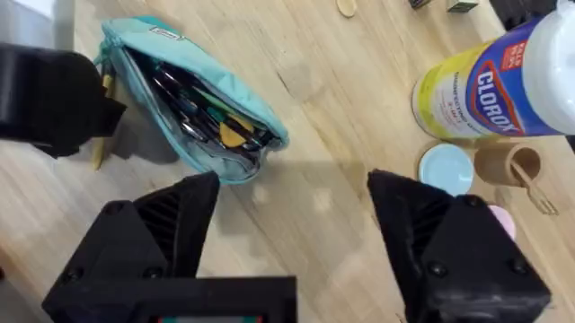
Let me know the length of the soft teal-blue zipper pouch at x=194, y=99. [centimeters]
About 21.8 cm

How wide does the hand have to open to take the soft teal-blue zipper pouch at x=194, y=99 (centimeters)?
About 9.2 cm

